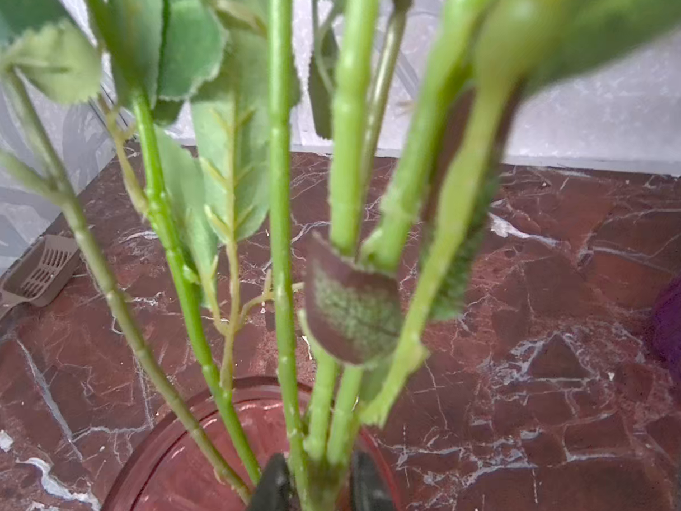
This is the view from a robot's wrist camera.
the vase seen at (x=151, y=456) left/right of gripper: left
fingertips to the vase seen at (x=151, y=456) along approach axis (meters): 0.027
